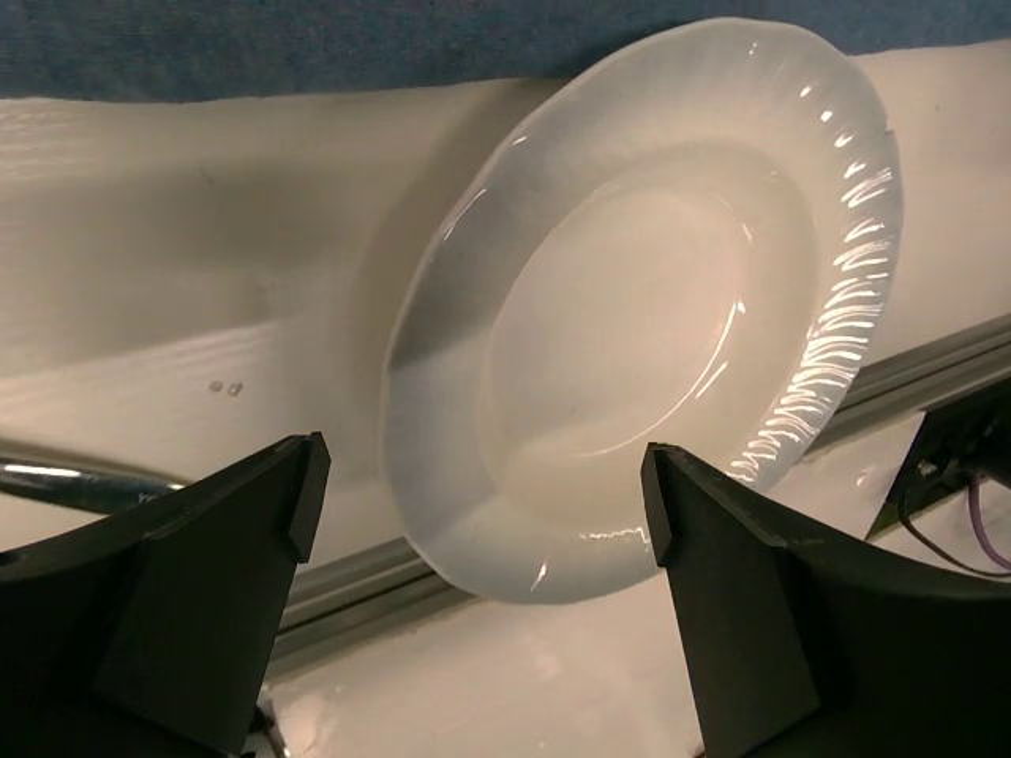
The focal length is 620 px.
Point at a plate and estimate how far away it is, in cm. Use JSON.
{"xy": [661, 267], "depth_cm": 23.7}
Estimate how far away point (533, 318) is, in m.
0.219
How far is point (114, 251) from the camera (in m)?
0.150
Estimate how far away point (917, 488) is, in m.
0.454
